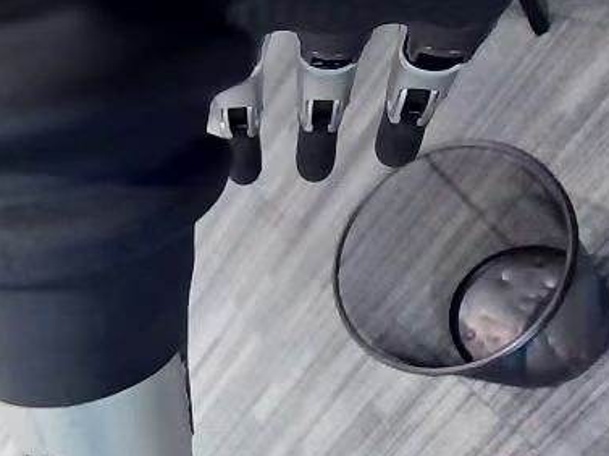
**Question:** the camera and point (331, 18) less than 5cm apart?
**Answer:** No.

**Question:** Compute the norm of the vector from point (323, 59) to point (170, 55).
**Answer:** 11.6cm.

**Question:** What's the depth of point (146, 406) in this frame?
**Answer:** 6.8cm.

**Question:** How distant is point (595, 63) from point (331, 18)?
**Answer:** 75.5cm.

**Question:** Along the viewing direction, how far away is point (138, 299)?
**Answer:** 5.9cm.

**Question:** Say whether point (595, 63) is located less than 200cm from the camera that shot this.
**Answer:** Yes.

